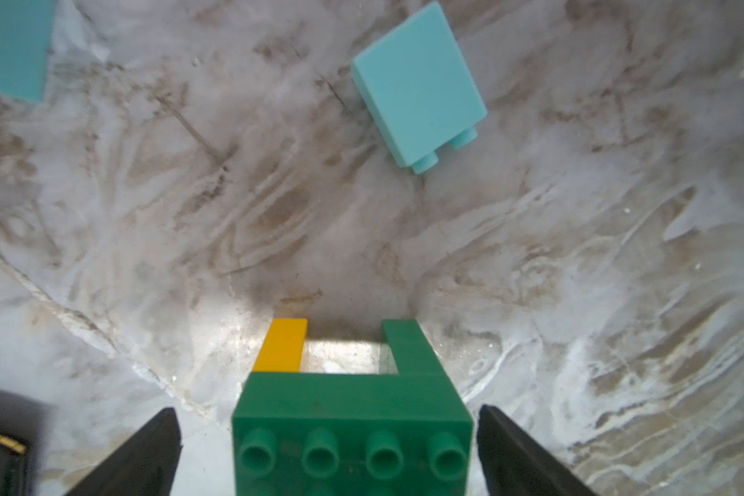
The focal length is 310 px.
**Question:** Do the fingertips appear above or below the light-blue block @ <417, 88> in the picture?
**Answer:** In the picture, the fingertips are below the light-blue block @ <417, 88>.

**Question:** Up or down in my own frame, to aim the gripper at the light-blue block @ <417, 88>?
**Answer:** For pointing at the light-blue block @ <417, 88>, the required vertical shift in the end effector's frame is up.

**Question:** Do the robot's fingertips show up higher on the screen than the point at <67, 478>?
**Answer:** Yes.

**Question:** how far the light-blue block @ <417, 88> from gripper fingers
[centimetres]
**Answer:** The fingertips are 10.5cm from the light-blue block @ <417, 88>.

